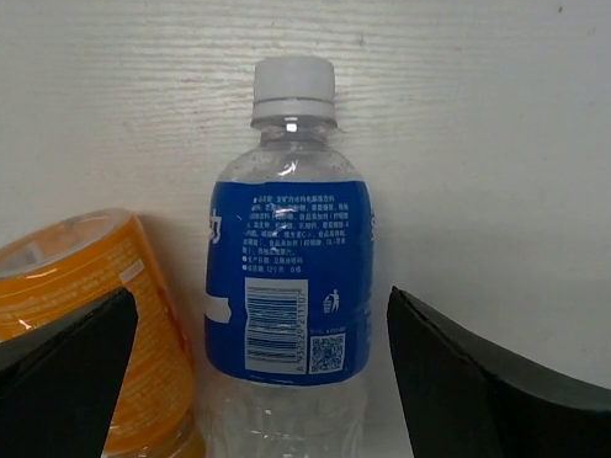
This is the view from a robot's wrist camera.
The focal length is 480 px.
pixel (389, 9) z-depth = 207 mm
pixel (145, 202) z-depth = 218 mm
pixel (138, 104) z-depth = 212 mm
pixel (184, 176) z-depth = 216 mm
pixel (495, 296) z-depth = 222 mm
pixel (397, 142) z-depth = 214 mm
